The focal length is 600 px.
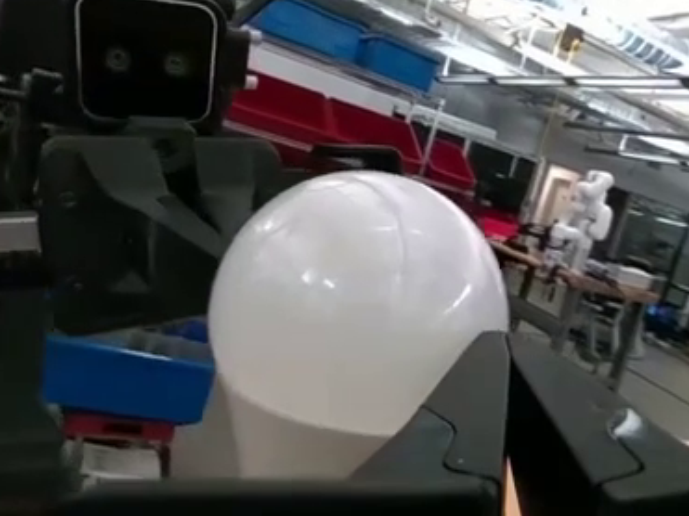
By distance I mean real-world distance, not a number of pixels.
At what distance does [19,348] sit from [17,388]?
0.031 metres

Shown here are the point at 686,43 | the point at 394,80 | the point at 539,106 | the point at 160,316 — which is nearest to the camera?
the point at 160,316

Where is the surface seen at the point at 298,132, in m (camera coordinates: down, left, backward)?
(-0.663, 0.231, -3.252)

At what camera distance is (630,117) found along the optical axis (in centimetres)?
524.3

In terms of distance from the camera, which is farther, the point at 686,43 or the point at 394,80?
the point at 686,43

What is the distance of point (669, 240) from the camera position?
19.212 ft

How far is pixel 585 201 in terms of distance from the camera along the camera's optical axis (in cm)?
312.5

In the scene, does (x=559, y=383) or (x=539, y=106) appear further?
(x=539, y=106)

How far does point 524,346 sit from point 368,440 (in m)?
0.031

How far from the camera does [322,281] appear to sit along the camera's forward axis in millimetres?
116

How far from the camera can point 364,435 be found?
0.338 feet

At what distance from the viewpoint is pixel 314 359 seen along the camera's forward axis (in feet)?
0.358

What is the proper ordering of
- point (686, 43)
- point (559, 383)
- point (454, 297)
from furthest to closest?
point (686, 43) > point (454, 297) > point (559, 383)

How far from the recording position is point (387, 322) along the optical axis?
0.357 feet

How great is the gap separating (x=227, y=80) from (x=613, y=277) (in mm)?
3481

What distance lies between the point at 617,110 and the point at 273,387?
589.5cm

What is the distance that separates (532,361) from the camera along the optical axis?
87mm

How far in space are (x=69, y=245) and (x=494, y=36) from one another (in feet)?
15.886

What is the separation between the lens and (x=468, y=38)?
14.936ft

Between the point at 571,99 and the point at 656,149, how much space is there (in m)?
1.069

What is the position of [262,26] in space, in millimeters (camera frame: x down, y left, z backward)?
(-1171, 400, -3128)

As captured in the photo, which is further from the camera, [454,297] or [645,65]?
[645,65]

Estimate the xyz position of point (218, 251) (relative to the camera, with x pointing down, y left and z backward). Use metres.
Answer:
(-0.002, 0.036, -0.188)
